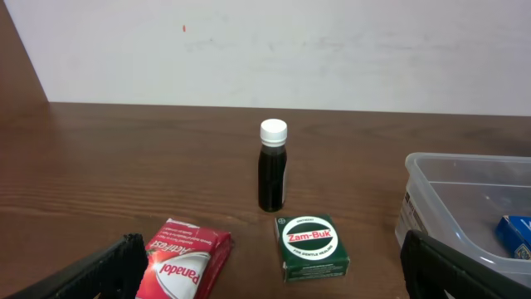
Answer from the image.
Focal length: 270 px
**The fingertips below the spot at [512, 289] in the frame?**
no

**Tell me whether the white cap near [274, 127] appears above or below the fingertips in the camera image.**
above

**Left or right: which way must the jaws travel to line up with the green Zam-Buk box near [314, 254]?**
right

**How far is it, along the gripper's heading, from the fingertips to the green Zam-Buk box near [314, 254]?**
119mm

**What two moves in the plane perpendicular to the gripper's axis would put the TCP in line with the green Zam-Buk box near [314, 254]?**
46mm to the right, 133mm down

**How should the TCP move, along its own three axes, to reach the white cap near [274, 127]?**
8mm to the right, 34mm down, 202mm forward

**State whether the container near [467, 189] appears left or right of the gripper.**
right

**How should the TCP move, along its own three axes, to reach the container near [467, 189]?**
214mm to the right, 90mm down, 166mm forward

